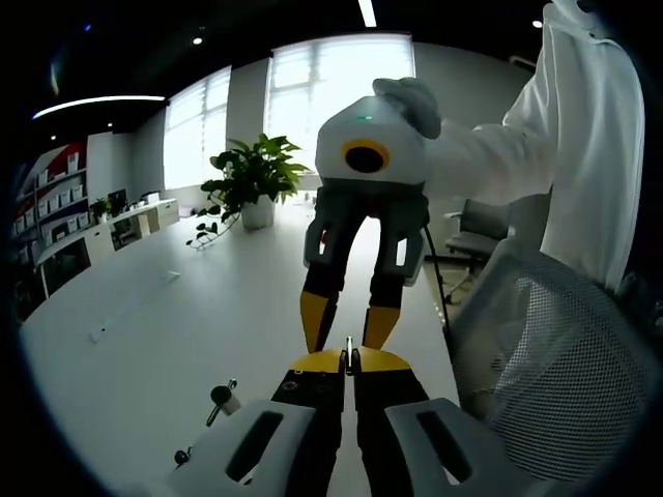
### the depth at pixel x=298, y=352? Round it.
26 centimetres.

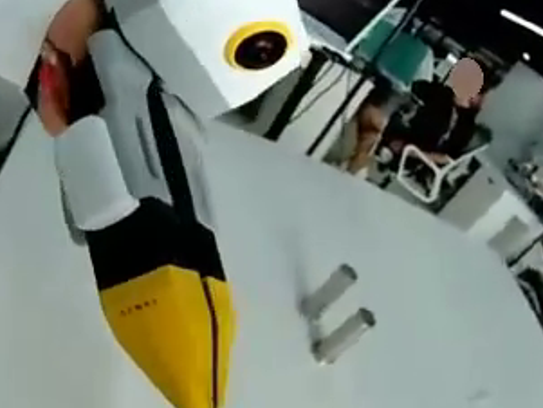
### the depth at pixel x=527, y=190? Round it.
397 centimetres.

